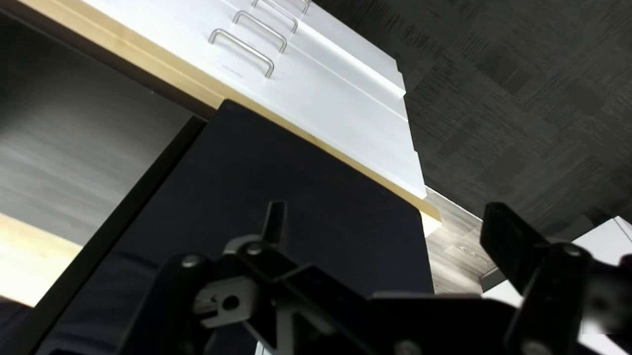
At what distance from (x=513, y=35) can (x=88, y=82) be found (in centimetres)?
131.8

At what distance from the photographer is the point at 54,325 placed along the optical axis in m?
0.212

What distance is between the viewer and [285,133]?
47.2 cm

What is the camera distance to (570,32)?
1239 millimetres

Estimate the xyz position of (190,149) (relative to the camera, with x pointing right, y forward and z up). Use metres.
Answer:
(-0.128, 0.362, 0.029)

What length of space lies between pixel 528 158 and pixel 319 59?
1.166 metres

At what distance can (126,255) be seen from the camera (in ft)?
0.839

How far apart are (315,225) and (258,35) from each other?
483mm

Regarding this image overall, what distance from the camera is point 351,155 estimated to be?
0.590 m

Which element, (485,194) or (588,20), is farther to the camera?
(485,194)

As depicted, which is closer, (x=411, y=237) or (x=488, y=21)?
(x=411, y=237)

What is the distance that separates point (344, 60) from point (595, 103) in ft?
3.561

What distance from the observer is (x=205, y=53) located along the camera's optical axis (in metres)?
0.551

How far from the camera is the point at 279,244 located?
0.409 ft

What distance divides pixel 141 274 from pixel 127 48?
1.135 feet

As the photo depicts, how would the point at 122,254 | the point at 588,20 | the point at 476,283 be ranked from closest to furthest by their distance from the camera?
the point at 122,254 < the point at 588,20 < the point at 476,283

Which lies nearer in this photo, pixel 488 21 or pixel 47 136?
pixel 47 136

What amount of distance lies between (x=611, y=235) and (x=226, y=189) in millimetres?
1820

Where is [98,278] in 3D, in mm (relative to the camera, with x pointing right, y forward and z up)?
(-144, 237, -65)

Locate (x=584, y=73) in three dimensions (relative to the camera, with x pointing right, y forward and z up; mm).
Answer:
(962, 1315, 383)

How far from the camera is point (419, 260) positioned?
453 millimetres

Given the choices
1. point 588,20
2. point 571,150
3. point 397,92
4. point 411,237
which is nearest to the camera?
point 411,237

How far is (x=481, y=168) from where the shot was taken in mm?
1605
